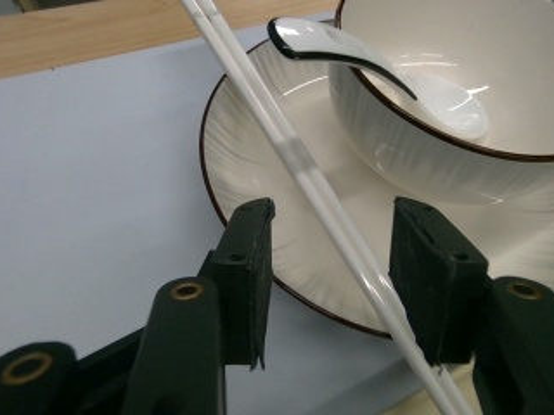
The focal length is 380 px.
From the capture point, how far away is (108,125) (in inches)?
8.04

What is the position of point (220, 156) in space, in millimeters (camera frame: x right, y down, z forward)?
(-24, -22, 166)

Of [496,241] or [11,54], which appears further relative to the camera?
[11,54]

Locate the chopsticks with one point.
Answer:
[309, 173]

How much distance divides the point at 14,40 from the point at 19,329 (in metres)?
0.216

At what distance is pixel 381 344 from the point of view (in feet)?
0.490

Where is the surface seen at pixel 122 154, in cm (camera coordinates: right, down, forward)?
(-7.8, -2.7, 19.4)

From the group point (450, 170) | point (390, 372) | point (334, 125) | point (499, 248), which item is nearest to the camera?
point (450, 170)

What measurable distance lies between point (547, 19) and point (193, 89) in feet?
0.589

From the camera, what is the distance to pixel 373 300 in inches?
4.74

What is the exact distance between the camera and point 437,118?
17.6cm

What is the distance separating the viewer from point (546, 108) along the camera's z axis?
0.160m

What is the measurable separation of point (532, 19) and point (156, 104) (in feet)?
0.624

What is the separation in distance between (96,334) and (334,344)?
0.094 meters

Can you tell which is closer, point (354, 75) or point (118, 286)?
point (354, 75)

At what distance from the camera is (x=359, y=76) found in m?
0.124

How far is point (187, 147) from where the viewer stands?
0.198 metres

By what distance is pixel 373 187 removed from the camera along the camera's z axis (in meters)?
0.181
